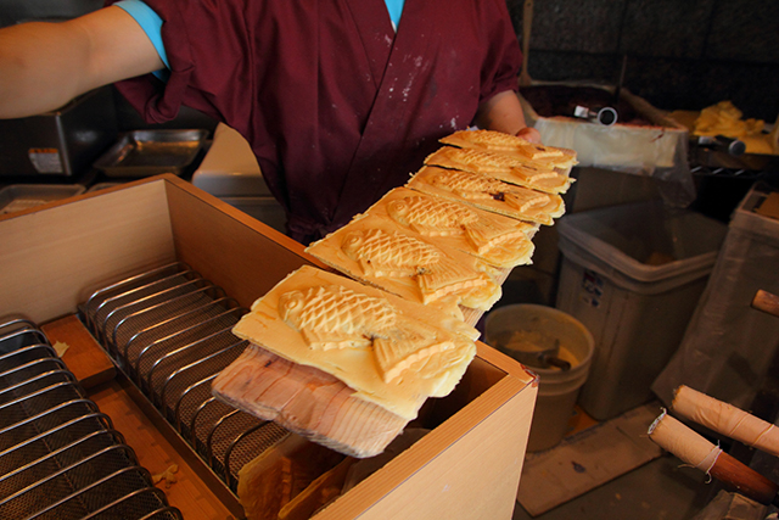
larger in reality the fish-shaped taiyaki pastry at (414,264) or the plastic bin lid at (642,240)	The plastic bin lid
nearer the camera, the plastic bin lid at (642,240) or the fish-shaped taiyaki pastry at (414,264)	The fish-shaped taiyaki pastry
